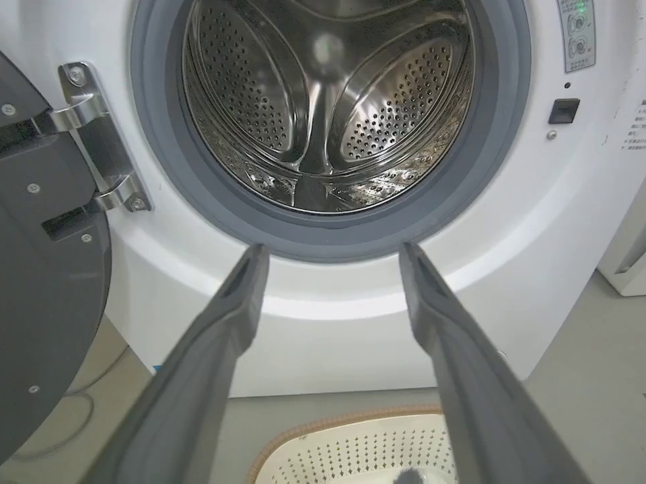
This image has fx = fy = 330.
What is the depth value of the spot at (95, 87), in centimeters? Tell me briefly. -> Depth: 27.1 cm.
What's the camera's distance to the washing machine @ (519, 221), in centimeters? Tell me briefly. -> Approximately 35.1 cm.
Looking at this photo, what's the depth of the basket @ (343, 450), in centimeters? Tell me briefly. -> About 44.3 cm from the camera.
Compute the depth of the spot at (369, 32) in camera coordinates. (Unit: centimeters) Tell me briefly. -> Around 55.7 cm.
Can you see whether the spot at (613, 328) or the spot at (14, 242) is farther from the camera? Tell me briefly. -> The spot at (613, 328) sits farther back.
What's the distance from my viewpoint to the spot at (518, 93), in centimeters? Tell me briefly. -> Roughly 26.6 cm.
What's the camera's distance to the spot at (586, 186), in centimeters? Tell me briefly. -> 30.0 cm.
